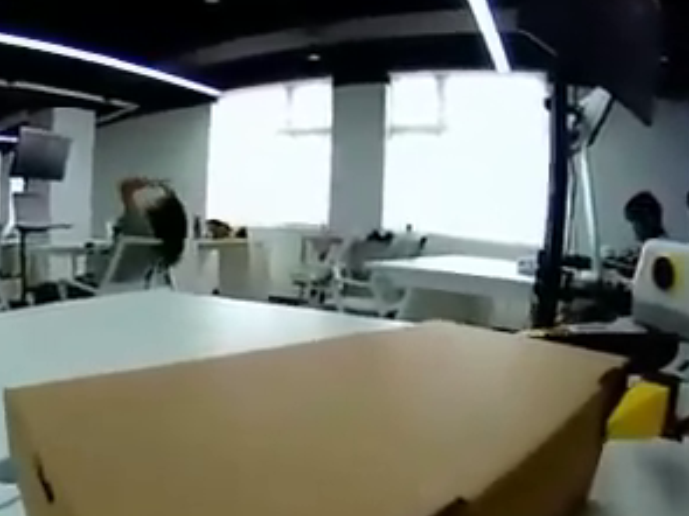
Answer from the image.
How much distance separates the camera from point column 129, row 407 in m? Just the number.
0.14
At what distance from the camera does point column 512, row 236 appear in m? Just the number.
4.65
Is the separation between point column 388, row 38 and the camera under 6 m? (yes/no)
Yes.
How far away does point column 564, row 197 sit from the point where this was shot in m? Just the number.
0.99
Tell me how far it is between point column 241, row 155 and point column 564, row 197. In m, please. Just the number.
5.07
